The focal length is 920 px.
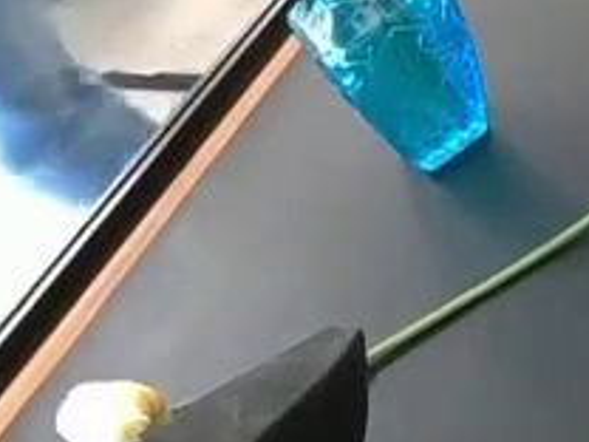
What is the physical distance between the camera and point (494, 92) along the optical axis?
0.51 metres

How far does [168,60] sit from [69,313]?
267.7 centimetres

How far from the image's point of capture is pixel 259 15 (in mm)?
677

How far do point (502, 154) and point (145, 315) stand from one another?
213 millimetres

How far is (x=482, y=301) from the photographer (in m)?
0.41

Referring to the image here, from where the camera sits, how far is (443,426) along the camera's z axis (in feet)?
1.23

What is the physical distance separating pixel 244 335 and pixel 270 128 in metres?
0.17

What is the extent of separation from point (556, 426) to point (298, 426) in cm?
28.4

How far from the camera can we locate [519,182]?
44.6cm

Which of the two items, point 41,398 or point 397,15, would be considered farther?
point 41,398

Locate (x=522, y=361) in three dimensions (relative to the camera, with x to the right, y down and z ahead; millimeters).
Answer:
(94, 59, 373)

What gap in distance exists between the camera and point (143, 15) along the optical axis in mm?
3526

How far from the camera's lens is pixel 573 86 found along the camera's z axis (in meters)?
0.47

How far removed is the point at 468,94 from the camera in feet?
1.50

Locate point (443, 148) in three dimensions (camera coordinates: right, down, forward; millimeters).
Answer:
(77, -37, 473)

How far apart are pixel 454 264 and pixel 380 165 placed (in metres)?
0.10

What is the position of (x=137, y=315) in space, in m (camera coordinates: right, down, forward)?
(-0.080, 0.052, 0.539)

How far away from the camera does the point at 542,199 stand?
0.43m

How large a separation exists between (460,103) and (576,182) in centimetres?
7.3
